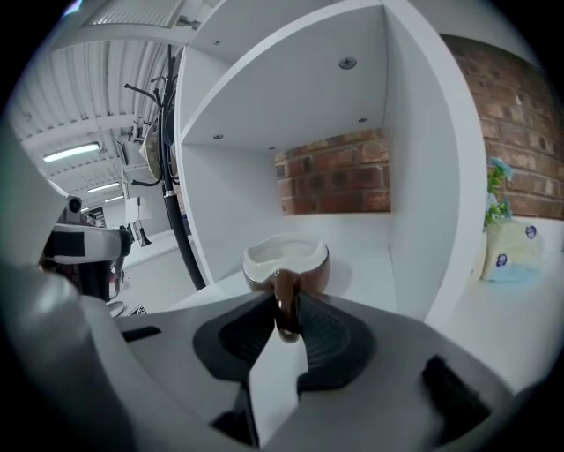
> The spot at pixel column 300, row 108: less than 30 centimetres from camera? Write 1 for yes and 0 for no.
1
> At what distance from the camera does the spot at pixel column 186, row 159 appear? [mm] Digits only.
161
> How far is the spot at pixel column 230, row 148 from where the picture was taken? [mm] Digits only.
221
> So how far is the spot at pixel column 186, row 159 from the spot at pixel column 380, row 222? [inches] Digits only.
14
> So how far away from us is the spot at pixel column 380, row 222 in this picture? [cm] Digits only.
22
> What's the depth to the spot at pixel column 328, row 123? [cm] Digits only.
18
